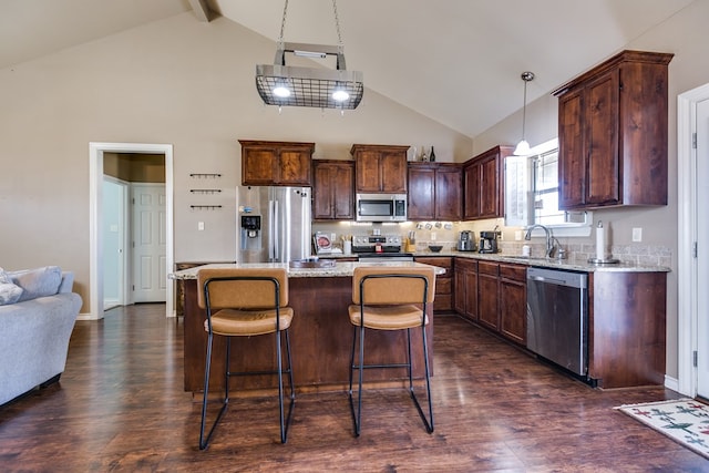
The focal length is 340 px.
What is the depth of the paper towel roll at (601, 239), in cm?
283.0
